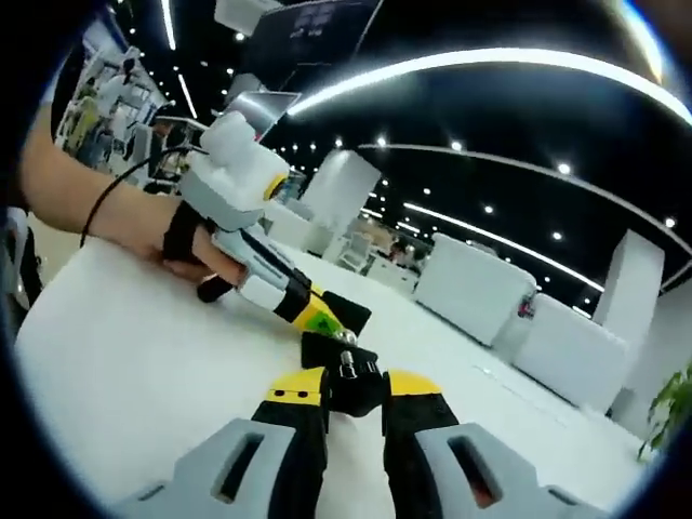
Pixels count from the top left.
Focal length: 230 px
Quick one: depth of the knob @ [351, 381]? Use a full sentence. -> The knob @ [351, 381] lies at roughly 4.3 inches from the camera.
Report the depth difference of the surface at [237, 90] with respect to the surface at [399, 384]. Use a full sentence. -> The depth gap between the surface at [399, 384] and the farther surface at [237, 90] is 36.5 inches.
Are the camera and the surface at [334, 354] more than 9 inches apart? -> No
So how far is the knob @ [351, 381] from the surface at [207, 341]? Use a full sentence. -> The segment joining the knob @ [351, 381] and the surface at [207, 341] has a length of 3.8 inches.
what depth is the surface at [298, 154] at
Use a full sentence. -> The camera is separated from the surface at [298, 154] by 200.1 inches.
